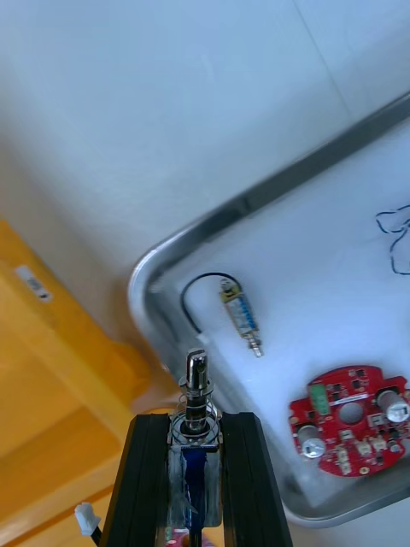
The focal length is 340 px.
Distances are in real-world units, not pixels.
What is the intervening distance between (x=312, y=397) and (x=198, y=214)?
15.5cm

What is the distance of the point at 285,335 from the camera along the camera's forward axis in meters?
0.23

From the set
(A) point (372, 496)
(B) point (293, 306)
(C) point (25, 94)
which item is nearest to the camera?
(C) point (25, 94)

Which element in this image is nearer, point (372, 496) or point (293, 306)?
point (293, 306)

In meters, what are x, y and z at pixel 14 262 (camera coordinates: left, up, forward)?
(0.092, 0.001, 0.168)

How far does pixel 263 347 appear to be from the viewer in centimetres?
23.7

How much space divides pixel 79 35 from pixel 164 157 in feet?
0.26

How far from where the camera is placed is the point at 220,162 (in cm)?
20.2

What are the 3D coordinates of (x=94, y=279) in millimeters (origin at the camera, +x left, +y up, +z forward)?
(68, -9, 222)

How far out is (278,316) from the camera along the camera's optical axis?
230 millimetres

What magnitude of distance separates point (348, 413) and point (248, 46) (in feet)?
0.83

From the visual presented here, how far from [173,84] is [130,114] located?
0.098 feet

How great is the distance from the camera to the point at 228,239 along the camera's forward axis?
21.4cm

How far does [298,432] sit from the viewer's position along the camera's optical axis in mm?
248

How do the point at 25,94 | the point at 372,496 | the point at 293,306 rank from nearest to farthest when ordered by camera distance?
the point at 25,94, the point at 293,306, the point at 372,496

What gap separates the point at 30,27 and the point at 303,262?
20.8 cm

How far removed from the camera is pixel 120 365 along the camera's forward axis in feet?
0.67

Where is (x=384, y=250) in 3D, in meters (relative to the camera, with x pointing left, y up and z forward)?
(-0.123, 0.009, 0.218)

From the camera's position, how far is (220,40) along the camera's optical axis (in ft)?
0.60

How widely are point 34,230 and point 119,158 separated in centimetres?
7.1

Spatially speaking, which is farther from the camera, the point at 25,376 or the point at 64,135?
the point at 25,376

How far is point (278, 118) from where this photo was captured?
0.20 m
